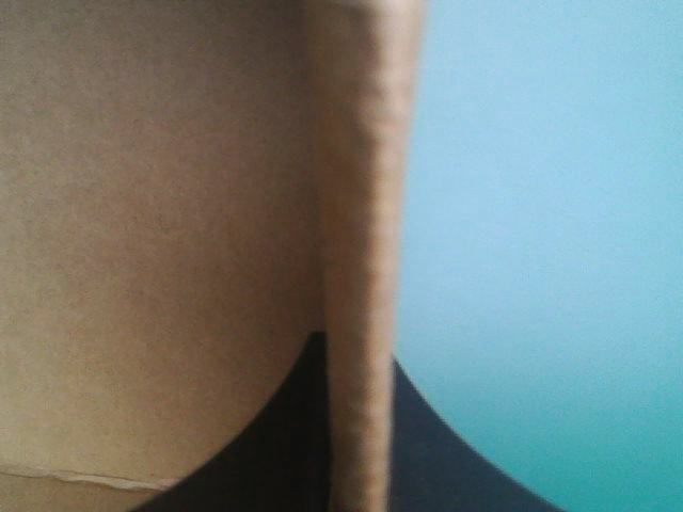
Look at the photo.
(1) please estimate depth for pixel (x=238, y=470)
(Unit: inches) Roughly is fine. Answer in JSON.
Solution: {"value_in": 3}
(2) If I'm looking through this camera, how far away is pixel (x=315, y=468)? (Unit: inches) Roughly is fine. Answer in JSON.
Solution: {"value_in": 3}
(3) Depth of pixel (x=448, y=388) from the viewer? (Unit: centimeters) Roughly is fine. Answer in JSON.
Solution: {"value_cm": 23}
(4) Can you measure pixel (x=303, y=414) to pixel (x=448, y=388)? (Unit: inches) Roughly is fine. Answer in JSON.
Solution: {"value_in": 6}
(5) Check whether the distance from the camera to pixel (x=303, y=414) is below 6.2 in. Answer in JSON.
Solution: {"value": true}
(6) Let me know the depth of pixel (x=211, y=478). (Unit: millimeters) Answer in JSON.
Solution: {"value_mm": 66}
